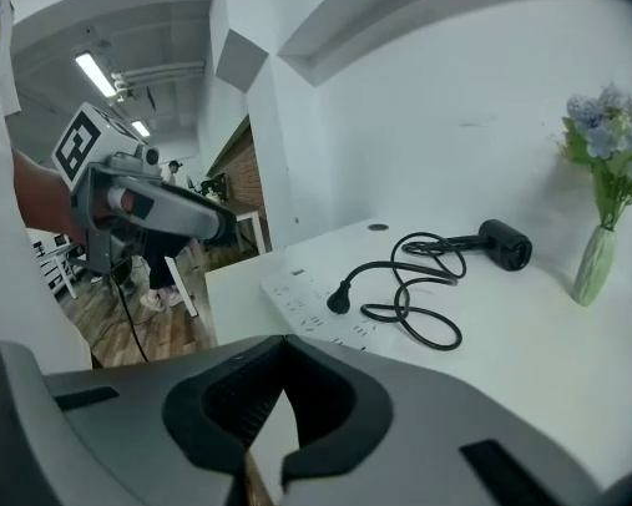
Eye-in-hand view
(1) Guess how far point (232, 256) is from the lens.
Solution: 101.9 inches
(2) Determine whether point (236, 291) or point (443, 202) is closer to the camera.
Solution: Point (236, 291)
(3) Say the depth of point (176, 308).
Solution: 58.6 inches
(4) Between point (400, 313) and point (236, 291), how far is it?
Solution: 11.2 inches
(5) ok so point (400, 313) and point (271, 211), which one is further away from the camera in this shot
Solution: Point (271, 211)
(6) Let me know the depth of point (393, 309).
Solution: 10.0 inches
